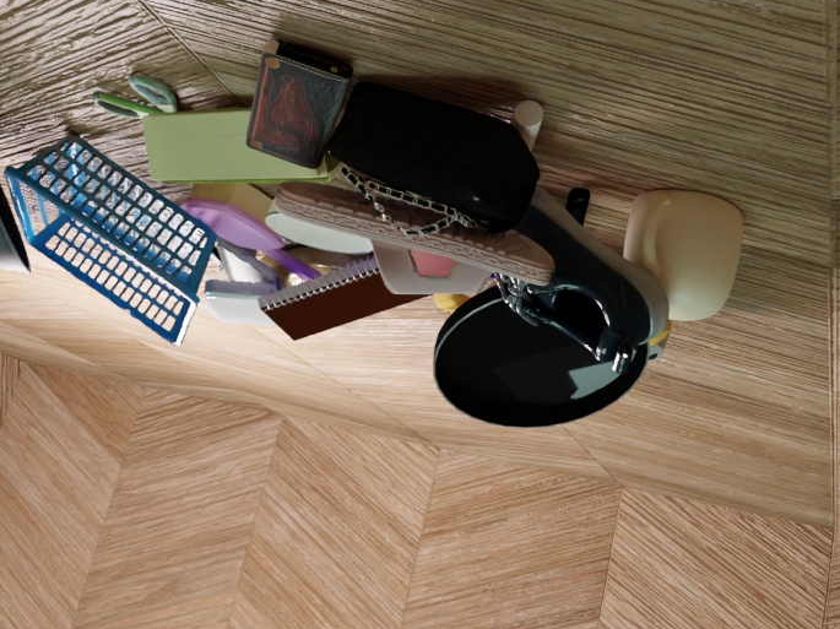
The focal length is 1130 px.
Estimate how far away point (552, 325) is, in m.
1.13
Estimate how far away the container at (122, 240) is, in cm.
138.3
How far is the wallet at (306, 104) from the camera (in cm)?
93.1
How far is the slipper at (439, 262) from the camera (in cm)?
118.2
